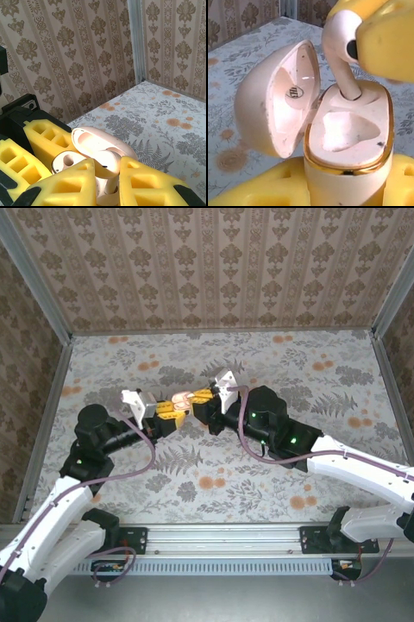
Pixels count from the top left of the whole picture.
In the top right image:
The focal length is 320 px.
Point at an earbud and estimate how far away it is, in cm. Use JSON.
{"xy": [341, 38], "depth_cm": 9.5}
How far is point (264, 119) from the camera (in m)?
0.068
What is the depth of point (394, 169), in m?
0.079
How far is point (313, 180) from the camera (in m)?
0.072
